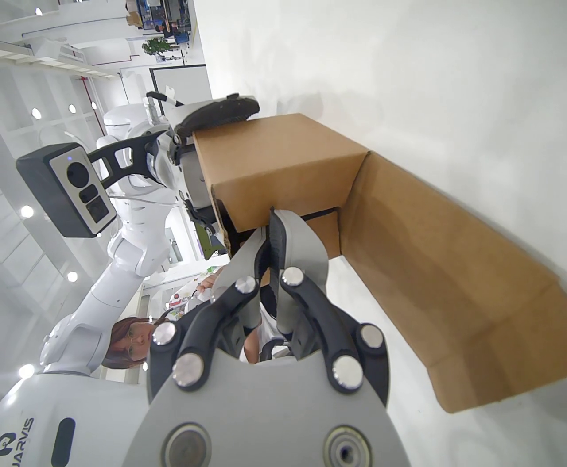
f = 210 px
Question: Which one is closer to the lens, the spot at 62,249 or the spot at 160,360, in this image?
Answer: the spot at 160,360

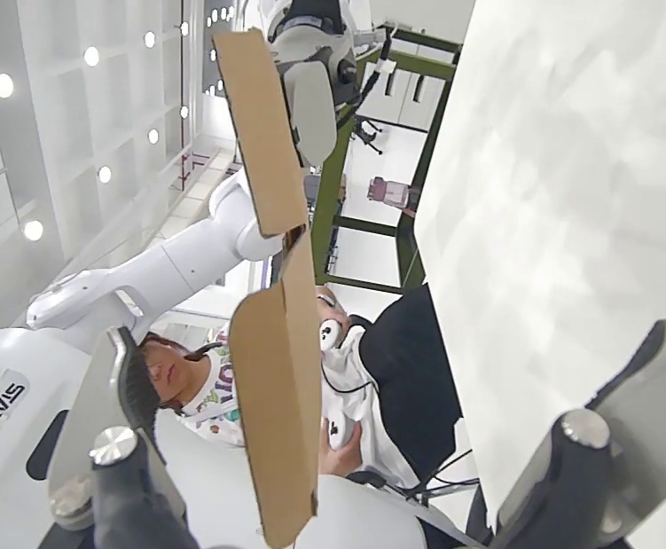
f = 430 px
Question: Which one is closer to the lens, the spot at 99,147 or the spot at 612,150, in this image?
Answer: the spot at 612,150

